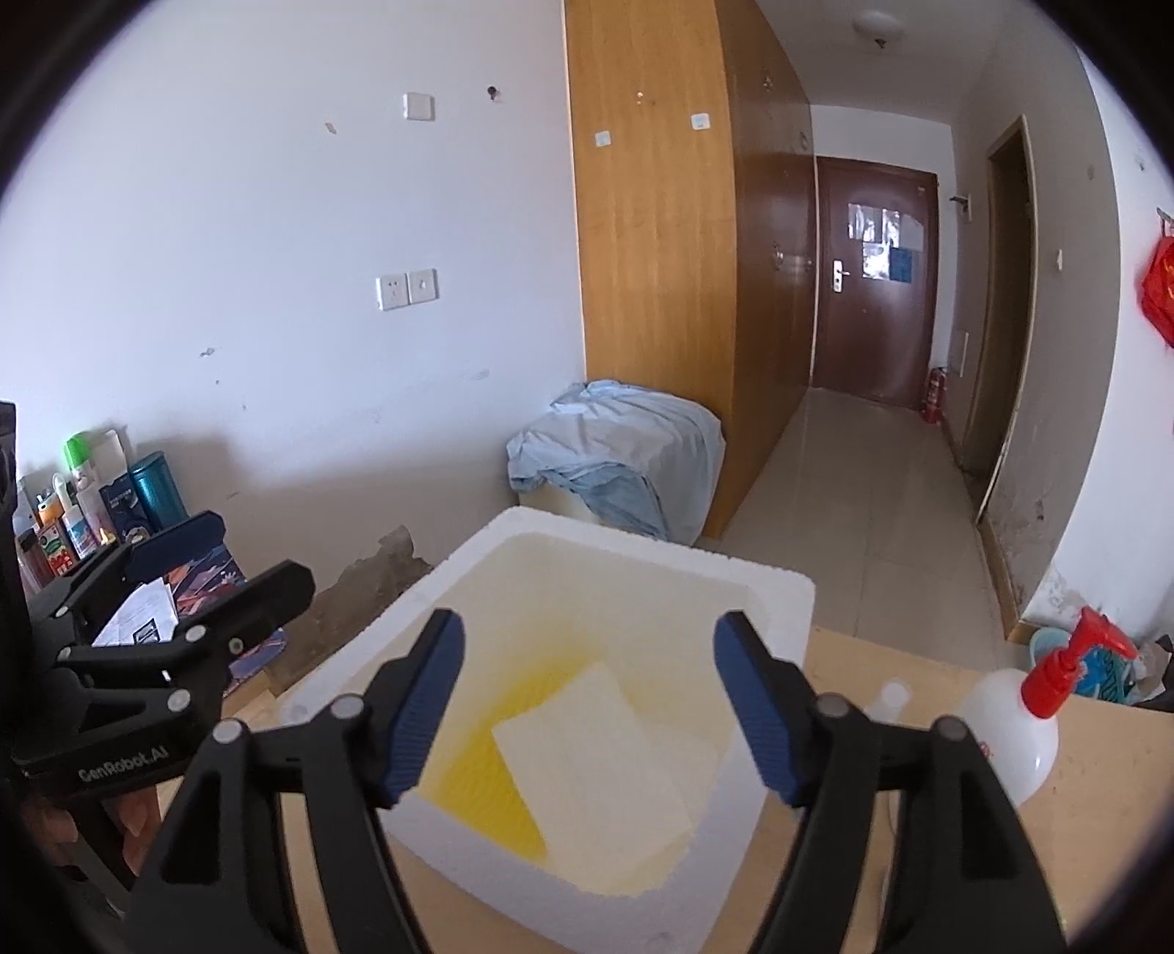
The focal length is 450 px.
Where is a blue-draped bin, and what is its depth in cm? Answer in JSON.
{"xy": [617, 463], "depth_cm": 121.1}
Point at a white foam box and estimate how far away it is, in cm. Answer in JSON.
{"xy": [771, 588], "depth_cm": 19.0}
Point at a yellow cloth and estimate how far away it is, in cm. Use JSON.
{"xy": [485, 778], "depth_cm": 21.6}
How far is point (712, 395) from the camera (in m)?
1.48
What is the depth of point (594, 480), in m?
1.25
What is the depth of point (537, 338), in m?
1.42
